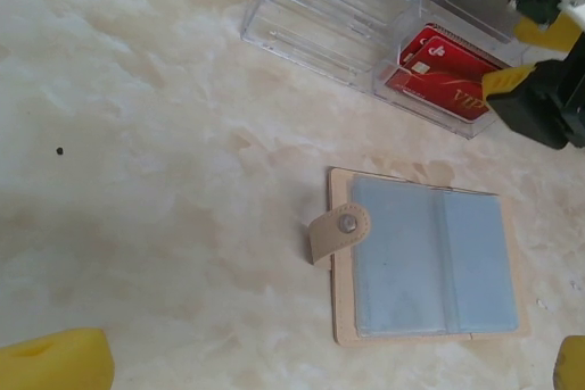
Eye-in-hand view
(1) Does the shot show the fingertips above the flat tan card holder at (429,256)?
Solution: no
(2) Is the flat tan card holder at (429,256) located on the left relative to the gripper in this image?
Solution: no
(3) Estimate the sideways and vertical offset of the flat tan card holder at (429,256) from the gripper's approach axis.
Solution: 61 mm right; 91 mm down
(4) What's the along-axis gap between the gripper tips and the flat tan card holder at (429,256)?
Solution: 170 mm
